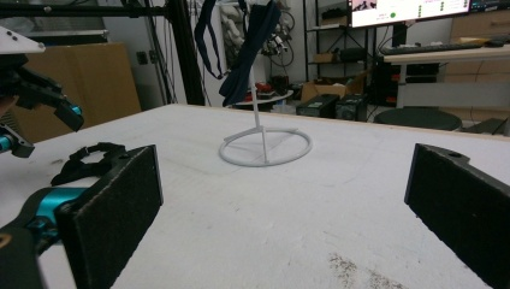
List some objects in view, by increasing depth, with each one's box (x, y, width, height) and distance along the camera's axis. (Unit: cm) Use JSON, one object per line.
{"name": "white desk", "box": [0, 105, 510, 184], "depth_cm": 22.8}
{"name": "black strap", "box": [51, 142, 75, 43], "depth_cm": 35.5}
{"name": "black round stool", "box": [374, 107, 88, 23], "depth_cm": 107.8}
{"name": "black keyboard", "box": [380, 43, 104, 12], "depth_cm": 142.7}
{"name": "white desk", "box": [384, 45, 126, 62], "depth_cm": 162.3}
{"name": "large cardboard box", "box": [11, 43, 130, 99], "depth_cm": 184.2}
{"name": "large cardboard box", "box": [301, 71, 68, 31], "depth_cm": 243.2}

